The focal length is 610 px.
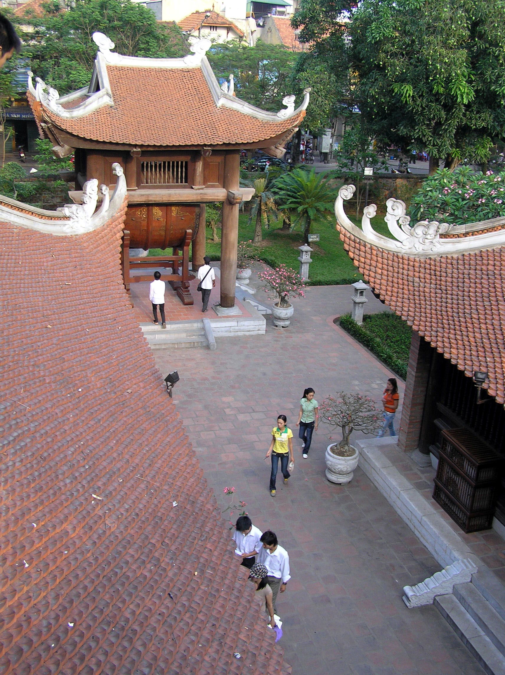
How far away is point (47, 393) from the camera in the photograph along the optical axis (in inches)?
235

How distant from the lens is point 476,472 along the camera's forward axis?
8898mm

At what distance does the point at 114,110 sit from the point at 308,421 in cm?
975

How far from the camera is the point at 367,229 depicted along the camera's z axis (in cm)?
1012

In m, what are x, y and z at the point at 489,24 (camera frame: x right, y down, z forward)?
(8.56, -11.29, 22.20)

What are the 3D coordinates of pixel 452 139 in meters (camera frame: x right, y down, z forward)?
(7.86, -7.77, 24.16)

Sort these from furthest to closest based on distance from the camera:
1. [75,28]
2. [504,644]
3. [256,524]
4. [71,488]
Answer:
[75,28] → [256,524] → [504,644] → [71,488]

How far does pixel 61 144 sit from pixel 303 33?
17.1 m

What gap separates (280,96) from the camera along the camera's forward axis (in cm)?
3803

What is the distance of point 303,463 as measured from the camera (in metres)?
11.8

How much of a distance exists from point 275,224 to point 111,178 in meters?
13.6

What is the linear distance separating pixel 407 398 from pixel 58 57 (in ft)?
106

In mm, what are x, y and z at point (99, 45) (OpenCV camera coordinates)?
(-4154, -7934, 16734)

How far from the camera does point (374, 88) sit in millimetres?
24547

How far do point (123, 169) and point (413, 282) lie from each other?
30.7 ft

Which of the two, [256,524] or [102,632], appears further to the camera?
[256,524]

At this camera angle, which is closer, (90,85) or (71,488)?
(71,488)

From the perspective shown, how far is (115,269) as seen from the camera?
953 cm

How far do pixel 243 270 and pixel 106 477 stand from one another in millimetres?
16072

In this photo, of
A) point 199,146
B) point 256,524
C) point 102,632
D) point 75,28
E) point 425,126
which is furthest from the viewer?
point 75,28

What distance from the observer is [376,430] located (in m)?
12.6

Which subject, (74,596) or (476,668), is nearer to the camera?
(74,596)

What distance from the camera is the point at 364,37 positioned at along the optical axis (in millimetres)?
25750
